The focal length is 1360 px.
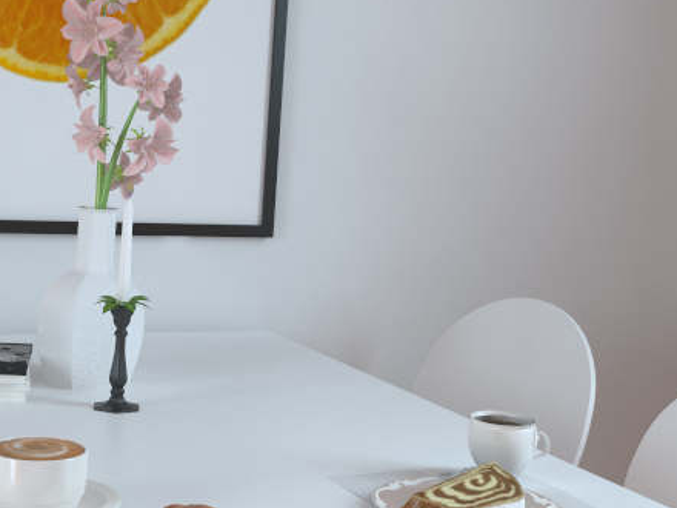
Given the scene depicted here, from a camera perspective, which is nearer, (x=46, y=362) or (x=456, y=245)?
(x=46, y=362)

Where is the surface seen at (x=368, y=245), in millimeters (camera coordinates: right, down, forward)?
(54, -16, 2503)

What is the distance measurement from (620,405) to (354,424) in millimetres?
1196

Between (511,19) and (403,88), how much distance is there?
27 centimetres

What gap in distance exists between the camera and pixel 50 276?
7.35 ft

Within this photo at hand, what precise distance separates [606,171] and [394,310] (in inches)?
21.1

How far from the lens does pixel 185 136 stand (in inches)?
90.7

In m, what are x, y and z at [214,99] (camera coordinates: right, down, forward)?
(-0.21, -0.26, 2.32)

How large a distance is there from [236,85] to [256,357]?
1.61ft

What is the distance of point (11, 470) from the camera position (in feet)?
4.08

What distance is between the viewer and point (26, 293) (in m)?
2.23

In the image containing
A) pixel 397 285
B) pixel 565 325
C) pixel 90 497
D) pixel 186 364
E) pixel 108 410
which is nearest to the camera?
pixel 90 497

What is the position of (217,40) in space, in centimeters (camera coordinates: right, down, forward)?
(-21, -36, 231)

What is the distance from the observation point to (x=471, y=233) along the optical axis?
260 cm

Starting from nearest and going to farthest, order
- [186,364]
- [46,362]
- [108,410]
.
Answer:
1. [108,410]
2. [46,362]
3. [186,364]

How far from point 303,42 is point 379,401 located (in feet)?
2.52

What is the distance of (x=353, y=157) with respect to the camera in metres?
2.46

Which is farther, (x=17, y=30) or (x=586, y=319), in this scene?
(x=586, y=319)

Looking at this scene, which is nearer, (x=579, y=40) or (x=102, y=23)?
(x=102, y=23)

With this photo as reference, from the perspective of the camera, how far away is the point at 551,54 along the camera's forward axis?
2631 mm

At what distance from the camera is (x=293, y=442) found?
1.64m

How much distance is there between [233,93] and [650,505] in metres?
1.13

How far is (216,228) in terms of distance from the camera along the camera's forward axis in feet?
7.69
